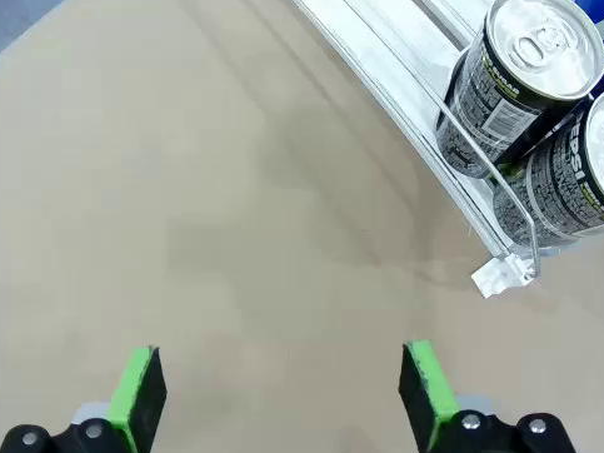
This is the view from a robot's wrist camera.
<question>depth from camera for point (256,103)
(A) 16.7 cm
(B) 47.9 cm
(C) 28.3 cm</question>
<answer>C</answer>
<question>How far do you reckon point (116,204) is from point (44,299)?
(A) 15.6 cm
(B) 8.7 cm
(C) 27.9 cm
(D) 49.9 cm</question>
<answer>B</answer>
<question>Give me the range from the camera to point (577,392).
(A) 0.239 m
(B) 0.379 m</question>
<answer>A</answer>
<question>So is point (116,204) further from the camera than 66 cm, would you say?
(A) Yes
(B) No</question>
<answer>B</answer>
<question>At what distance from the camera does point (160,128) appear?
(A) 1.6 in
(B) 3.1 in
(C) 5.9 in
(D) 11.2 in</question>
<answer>D</answer>
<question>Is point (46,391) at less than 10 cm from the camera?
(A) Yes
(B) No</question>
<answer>B</answer>
